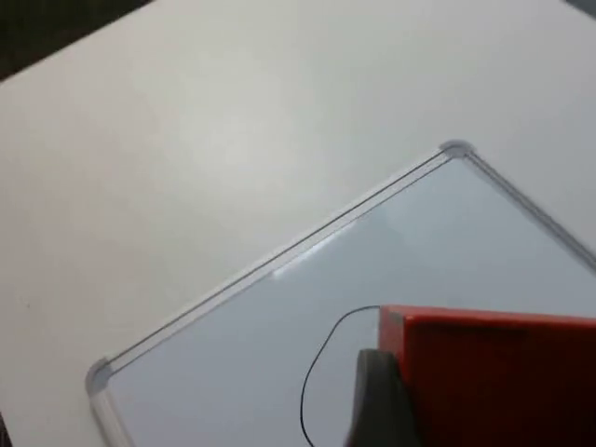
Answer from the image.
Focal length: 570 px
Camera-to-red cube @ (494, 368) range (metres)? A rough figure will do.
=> 0.10 m
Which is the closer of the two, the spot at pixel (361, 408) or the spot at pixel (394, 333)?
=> the spot at pixel (361, 408)
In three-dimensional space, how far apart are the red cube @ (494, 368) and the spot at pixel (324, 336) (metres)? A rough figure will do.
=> 0.35 m
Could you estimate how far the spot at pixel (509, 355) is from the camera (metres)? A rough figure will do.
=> 0.10 m
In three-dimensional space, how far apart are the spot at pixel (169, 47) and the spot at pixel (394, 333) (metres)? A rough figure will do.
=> 0.63 m
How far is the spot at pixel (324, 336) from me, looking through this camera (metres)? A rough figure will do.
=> 0.45 m
